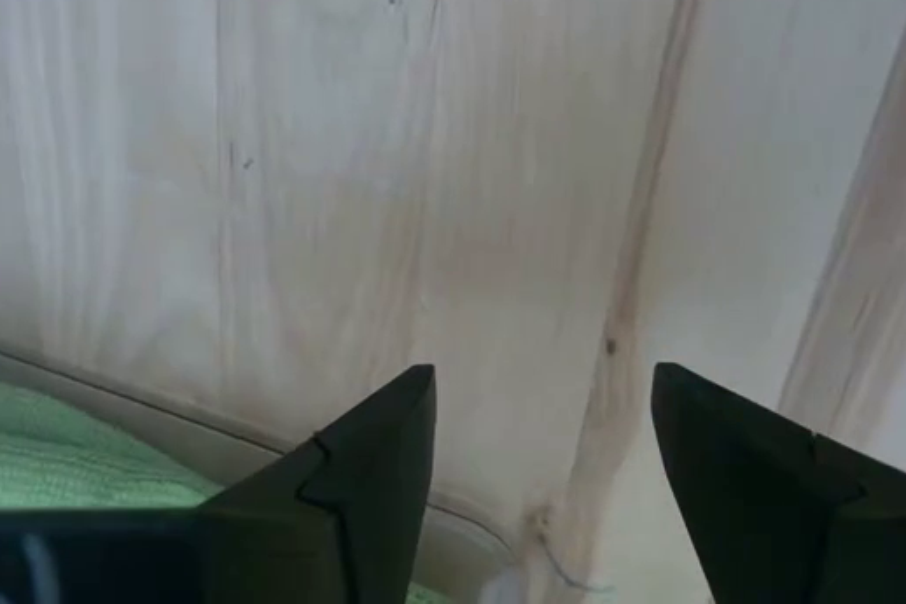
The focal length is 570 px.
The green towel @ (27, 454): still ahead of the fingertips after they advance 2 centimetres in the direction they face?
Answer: Nope.
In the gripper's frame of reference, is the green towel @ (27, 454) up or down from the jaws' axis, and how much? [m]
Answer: Down 0.021 metres.
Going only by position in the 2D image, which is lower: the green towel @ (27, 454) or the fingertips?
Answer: The green towel @ (27, 454).
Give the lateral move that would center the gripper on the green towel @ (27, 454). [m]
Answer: Left 0.116 metres.
